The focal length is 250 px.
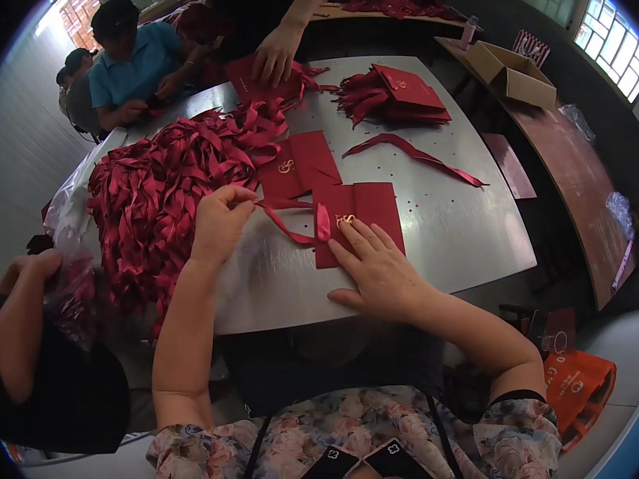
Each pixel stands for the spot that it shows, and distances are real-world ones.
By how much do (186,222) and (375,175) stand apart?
13.47 inches

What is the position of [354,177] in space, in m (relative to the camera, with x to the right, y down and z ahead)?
(0.061, -0.109, 0.422)

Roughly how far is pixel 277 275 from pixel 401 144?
1.090ft

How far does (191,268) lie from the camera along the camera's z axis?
10.91 inches

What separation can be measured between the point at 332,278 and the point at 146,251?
13.23 inches

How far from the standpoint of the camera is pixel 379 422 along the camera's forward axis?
261 mm

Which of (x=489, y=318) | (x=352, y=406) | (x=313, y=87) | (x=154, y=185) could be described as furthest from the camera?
(x=313, y=87)

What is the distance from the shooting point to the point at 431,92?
47.3 centimetres

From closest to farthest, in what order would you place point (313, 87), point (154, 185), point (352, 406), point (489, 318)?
point (489, 318)
point (352, 406)
point (154, 185)
point (313, 87)

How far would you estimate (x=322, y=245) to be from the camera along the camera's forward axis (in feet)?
1.24

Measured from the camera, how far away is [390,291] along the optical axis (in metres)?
0.30

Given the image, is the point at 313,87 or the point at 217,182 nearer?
the point at 217,182

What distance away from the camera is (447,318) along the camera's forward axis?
0.28 meters

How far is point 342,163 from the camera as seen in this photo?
43.9 centimetres

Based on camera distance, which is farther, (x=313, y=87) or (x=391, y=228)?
(x=313, y=87)

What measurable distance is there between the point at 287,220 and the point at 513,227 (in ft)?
1.39

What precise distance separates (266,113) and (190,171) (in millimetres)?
208

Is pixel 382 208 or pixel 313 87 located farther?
pixel 313 87

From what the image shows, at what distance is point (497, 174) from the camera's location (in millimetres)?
407

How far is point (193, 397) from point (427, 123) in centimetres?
65.6

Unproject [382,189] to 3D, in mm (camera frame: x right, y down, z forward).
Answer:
(108, -87, 411)

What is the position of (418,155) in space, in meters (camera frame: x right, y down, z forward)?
(0.187, -0.162, 0.424)

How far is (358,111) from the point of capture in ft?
1.52
